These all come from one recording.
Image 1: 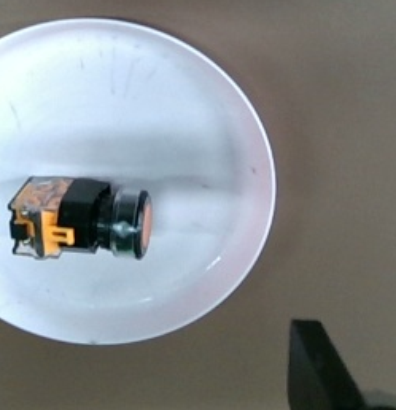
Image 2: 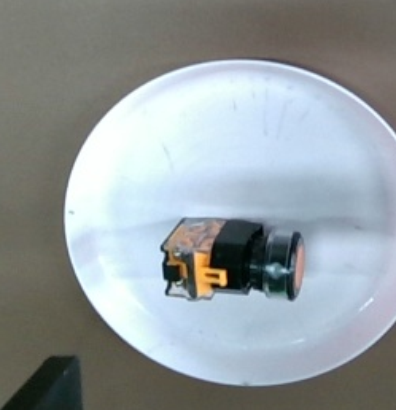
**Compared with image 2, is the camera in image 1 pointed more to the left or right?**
Right.

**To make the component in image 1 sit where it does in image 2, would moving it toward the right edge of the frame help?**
Yes.

